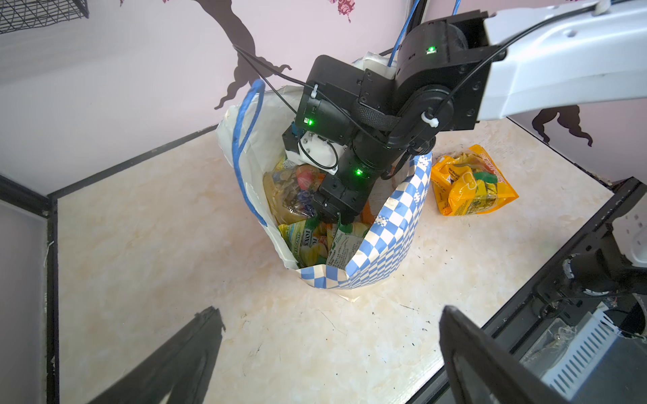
From the end effector fingertips to the green packet @ (304,234) it is 282 millimetres.
From the end effector fingertips to the yellow snack packet @ (472,188) it is 448 millimetres.
